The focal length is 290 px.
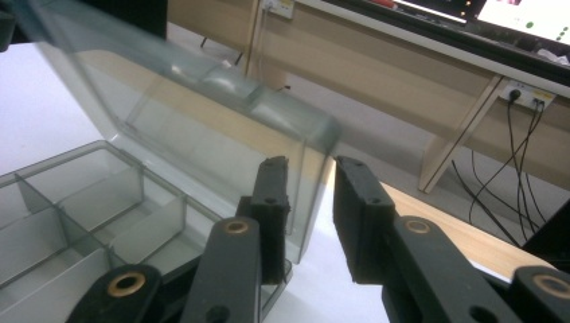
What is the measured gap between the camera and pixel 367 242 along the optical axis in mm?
76

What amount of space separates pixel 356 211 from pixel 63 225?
0.207 meters

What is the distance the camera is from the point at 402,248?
0.208ft

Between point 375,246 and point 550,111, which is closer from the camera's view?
point 375,246

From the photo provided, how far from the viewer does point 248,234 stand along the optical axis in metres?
0.065

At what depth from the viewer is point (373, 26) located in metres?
1.293

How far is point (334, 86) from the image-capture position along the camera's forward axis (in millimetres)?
1594

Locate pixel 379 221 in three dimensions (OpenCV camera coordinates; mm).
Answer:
(24, 15, 74)

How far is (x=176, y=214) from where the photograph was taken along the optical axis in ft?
0.738

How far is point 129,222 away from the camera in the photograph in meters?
0.240

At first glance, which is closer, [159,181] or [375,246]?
[375,246]

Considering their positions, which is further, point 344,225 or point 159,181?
point 159,181

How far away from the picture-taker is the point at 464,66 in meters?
1.279

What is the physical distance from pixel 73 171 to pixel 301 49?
4.892 feet

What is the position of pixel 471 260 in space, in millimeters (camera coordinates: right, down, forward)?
(197, 105, 308)

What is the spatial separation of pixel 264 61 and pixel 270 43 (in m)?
0.113

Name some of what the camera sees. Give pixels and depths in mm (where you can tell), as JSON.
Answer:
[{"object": "lid", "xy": [200, 115]}, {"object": "box", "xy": [81, 195], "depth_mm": 203}]

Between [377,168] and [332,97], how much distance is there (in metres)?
0.931
